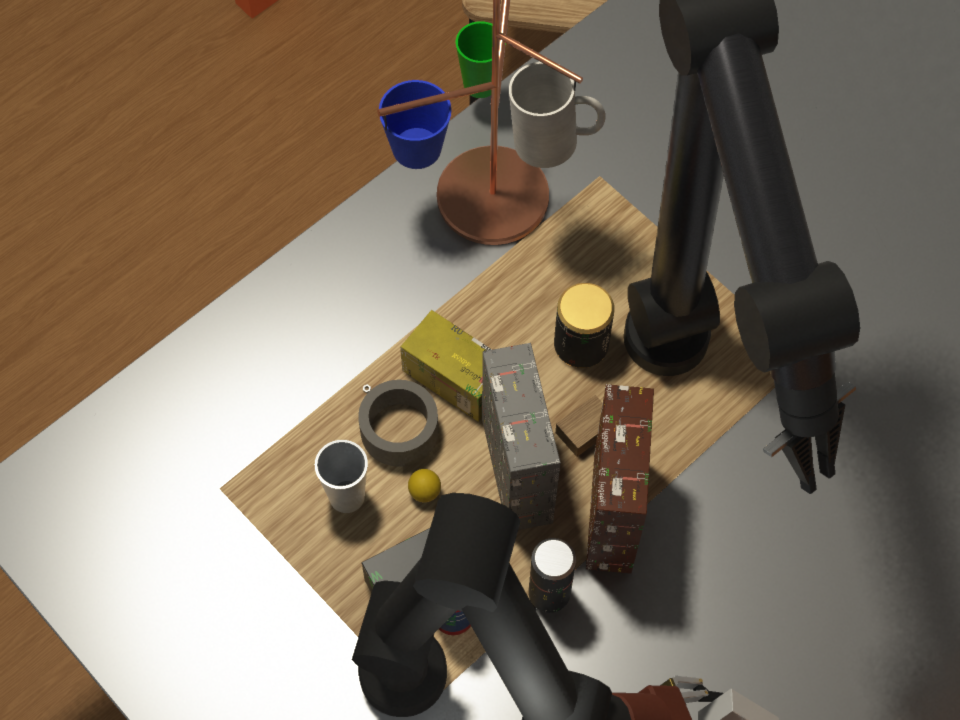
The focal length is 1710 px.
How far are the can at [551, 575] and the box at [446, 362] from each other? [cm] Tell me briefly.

The real-world distance between the can at [551, 575] and the box at [446, 362] is approximately 34 centimetres.

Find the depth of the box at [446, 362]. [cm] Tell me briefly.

The z-distance from the camera to the box at [446, 362] is 221 centimetres.

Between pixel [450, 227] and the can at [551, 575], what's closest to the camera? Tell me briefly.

For pixel [450, 227] versus the can at [551, 575], closer to the camera is the can at [551, 575].

